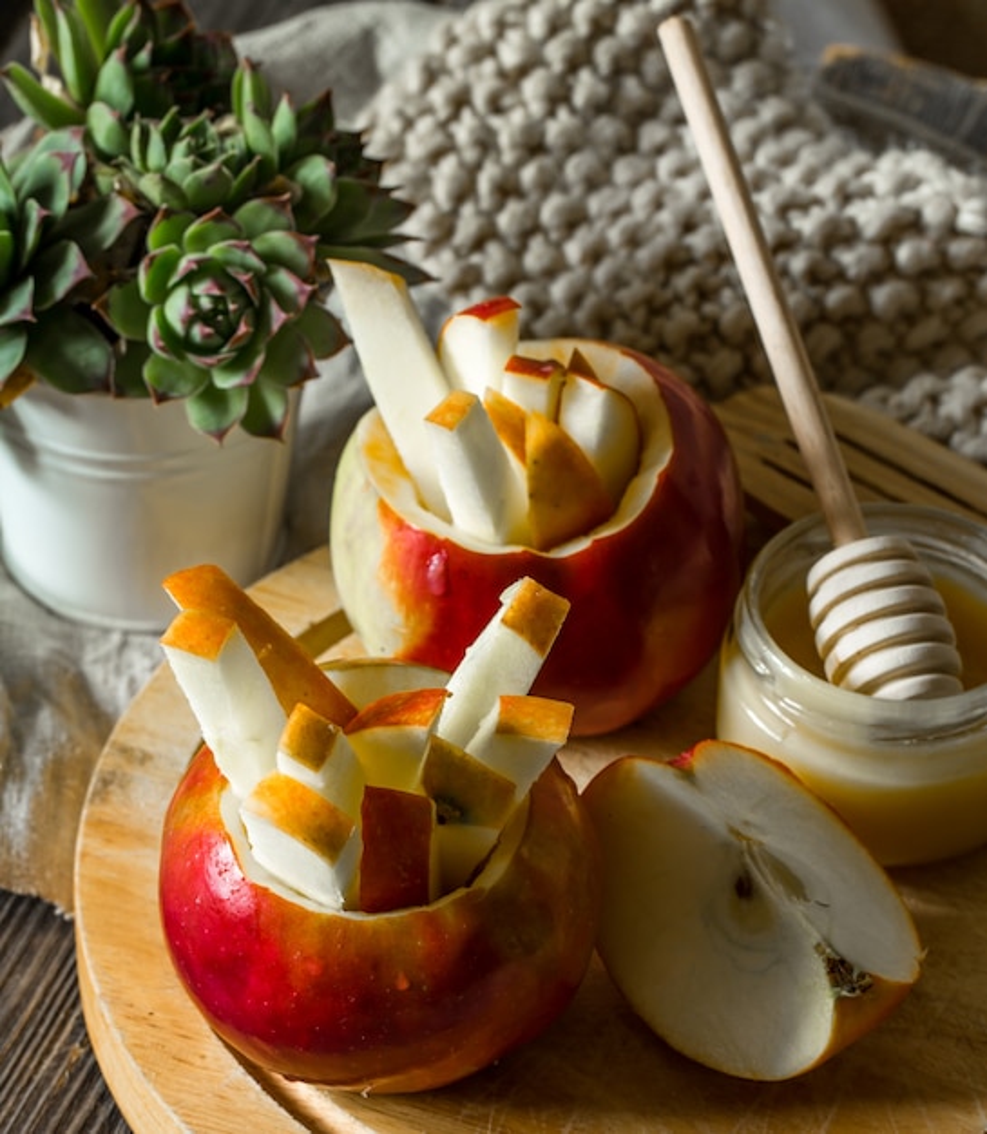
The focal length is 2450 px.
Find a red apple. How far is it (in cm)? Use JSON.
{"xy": [381, 961], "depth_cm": 42.9}
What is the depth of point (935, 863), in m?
0.513
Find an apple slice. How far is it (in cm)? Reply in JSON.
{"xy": [743, 912], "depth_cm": 47.1}
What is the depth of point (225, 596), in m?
0.442
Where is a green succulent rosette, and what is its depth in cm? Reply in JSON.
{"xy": [223, 316], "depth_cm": 51.8}
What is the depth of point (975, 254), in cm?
62.2
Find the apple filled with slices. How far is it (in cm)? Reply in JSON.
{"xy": [373, 846], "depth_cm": 41.9}
